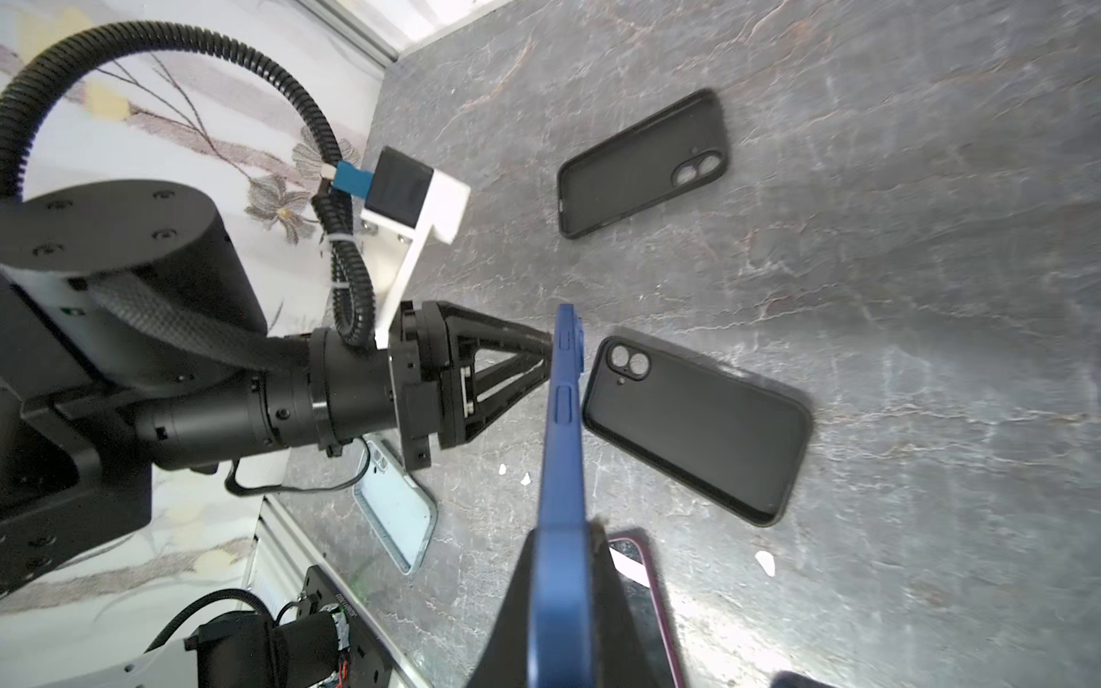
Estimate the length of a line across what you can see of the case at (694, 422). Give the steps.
Actual size ≈ 7.9 cm
Edge pixels: (673, 478), (716, 365)
Size in pixels = √((716 − 673)² + (478 − 365)²) = 121 px
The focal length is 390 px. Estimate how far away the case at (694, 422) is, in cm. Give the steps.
Depth = focal length × actual size ÷ size in pixels = 390 × 7.9 ÷ 121 = 25.5 cm
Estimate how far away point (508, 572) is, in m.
0.34
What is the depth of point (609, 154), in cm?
35.1
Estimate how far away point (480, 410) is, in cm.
22.9
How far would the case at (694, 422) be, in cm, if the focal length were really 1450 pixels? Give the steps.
Depth = focal length × actual size ÷ size in pixels = 1450 × 7.9 ÷ 121 = 94.7 cm
